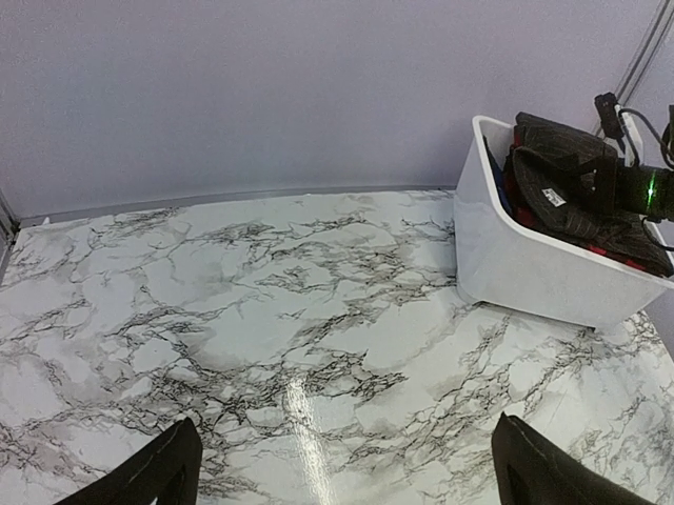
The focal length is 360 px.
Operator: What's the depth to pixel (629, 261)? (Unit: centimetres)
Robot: 33.3
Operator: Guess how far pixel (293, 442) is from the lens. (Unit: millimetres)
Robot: 326
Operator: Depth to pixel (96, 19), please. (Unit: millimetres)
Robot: 282
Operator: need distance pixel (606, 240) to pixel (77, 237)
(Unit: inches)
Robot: 28.1
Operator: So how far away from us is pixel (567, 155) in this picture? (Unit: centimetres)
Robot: 42.0
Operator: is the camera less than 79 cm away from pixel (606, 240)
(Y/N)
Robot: Y
